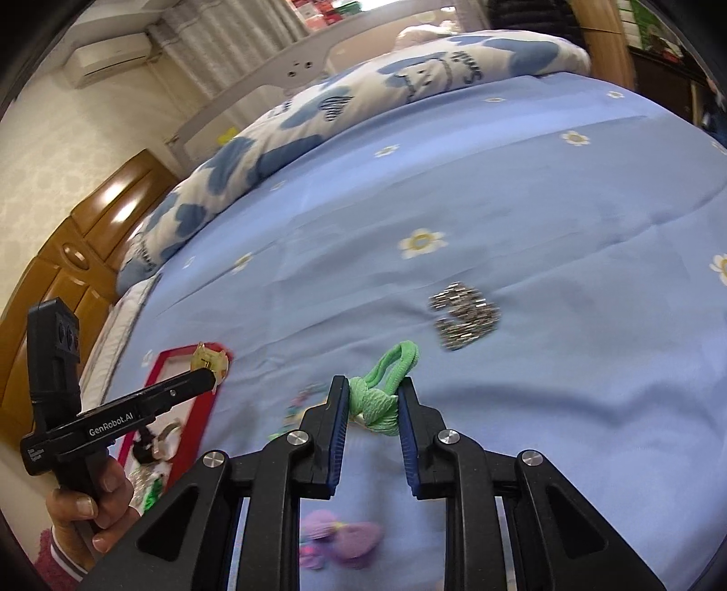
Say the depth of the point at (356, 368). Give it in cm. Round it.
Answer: 22
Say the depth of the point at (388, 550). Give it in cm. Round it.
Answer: 12
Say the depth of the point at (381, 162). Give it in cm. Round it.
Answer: 45
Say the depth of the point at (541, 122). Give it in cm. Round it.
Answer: 33
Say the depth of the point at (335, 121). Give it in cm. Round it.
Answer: 62
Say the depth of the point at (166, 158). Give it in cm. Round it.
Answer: 125
